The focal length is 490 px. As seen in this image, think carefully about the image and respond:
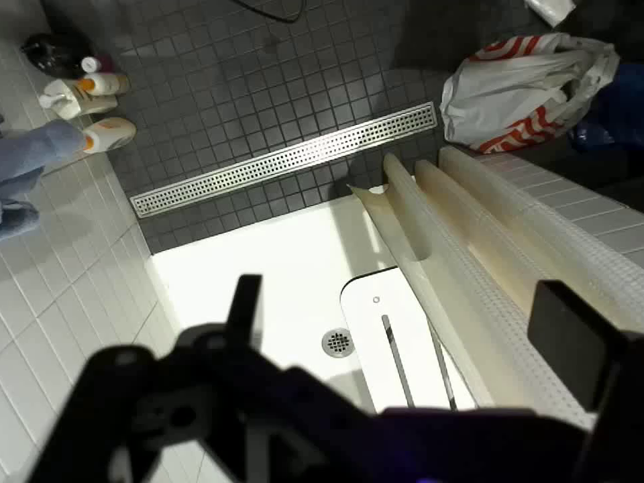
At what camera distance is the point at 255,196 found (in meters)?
1.645

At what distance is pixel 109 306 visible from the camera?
1.304 meters

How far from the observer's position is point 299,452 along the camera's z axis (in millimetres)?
82

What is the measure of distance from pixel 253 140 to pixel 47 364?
0.894 m

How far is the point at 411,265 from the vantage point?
1012mm

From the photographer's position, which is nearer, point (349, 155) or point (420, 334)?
point (420, 334)

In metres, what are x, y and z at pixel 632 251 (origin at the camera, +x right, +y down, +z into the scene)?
(0.458, 0.014, 0.737)

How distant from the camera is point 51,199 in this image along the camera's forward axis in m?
1.171

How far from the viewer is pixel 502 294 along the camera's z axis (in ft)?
2.200

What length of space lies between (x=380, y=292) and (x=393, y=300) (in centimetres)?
3.7

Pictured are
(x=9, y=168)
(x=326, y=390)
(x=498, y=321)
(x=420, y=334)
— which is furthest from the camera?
(x=420, y=334)

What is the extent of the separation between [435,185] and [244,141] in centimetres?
62.8

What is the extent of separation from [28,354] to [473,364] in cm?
81.3

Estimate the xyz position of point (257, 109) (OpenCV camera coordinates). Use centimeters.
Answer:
(-20.2, -41.8, 154.4)

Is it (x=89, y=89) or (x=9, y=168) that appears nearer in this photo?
(x=9, y=168)

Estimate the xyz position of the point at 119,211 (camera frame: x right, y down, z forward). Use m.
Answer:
(-0.644, -0.095, 1.545)

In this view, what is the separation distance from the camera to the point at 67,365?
1.045 meters

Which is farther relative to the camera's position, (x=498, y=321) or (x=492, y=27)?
(x=492, y=27)

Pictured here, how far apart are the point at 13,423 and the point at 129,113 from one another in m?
1.008

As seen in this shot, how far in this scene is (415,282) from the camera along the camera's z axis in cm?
93.7

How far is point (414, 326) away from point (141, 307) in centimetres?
85.7

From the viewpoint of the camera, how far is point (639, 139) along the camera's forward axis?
4.583ft

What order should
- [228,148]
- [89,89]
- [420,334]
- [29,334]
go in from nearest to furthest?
[29,334], [420,334], [89,89], [228,148]
